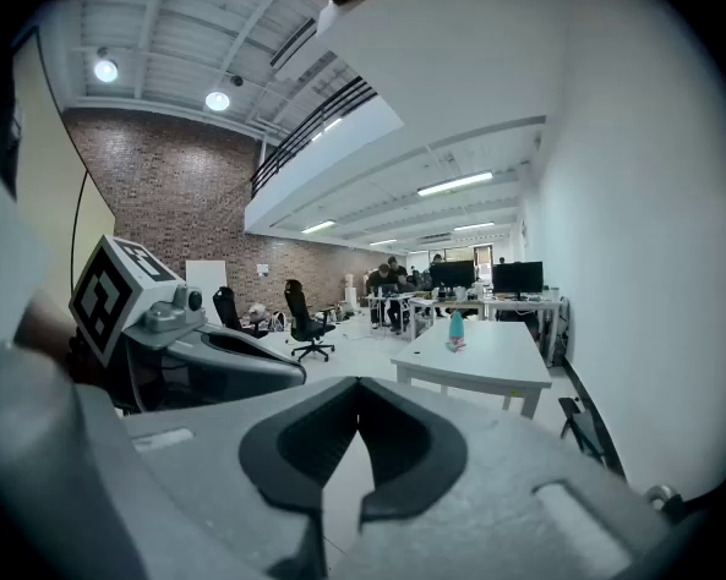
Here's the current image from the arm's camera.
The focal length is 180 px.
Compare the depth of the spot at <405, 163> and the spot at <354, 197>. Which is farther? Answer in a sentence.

Of the spot at <405, 163> and the spot at <354, 197>, the one with the larger depth is the spot at <354, 197>.

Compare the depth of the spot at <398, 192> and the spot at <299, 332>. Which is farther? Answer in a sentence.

Of the spot at <398, 192> and the spot at <299, 332>, the one with the larger depth is the spot at <398, 192>.

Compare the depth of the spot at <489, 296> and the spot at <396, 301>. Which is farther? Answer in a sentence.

Of the spot at <489, 296> and the spot at <396, 301>, the one with the larger depth is the spot at <396, 301>.

